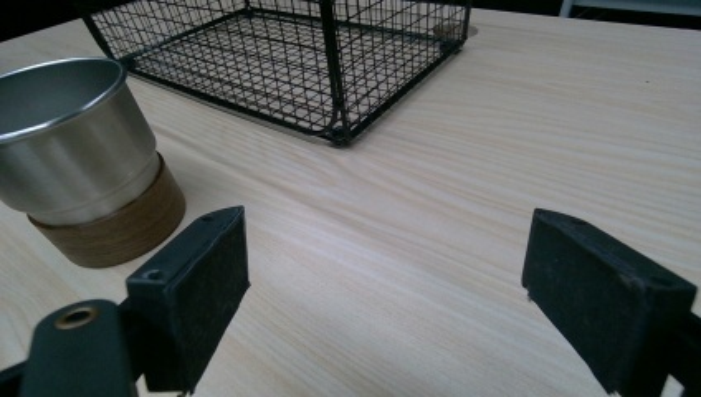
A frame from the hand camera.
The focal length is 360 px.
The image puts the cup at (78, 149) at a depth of 15 centimetres.
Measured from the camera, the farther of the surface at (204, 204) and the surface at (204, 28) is the surface at (204, 28).
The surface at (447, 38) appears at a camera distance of 36 centimetres.
